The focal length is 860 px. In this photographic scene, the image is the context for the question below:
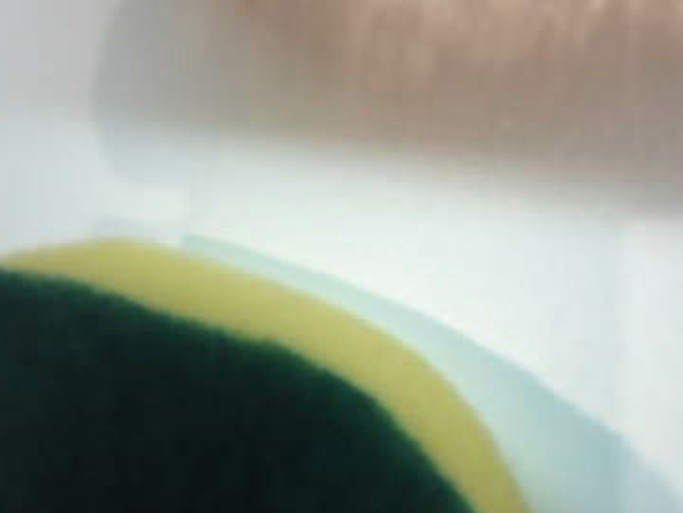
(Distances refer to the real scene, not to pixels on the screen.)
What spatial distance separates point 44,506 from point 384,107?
0.053 m

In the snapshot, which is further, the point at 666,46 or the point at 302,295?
the point at 302,295

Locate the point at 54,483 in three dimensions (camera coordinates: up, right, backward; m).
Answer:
(-0.023, -0.028, -0.087)

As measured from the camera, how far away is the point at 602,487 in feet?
0.253

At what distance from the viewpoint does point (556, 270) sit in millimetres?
80

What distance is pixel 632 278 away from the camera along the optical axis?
0.076m

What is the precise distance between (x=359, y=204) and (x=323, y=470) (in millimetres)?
29

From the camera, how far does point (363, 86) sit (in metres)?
0.092

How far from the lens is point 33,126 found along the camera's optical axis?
0.412ft

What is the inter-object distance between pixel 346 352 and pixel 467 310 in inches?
0.51

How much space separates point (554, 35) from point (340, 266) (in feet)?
0.106

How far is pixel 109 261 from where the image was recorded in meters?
0.113

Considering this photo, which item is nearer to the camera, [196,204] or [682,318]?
[682,318]

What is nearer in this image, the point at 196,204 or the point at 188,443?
the point at 188,443

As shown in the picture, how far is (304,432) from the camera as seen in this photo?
0.262ft

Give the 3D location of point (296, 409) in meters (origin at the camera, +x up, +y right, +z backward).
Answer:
(-0.014, -0.004, -0.080)

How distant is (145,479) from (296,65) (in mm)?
47

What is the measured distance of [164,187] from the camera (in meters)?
0.111

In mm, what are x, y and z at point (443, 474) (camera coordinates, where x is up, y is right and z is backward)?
(-20, 9, -76)

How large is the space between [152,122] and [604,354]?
6.5 centimetres

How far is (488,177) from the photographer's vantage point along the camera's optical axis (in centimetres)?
8.4
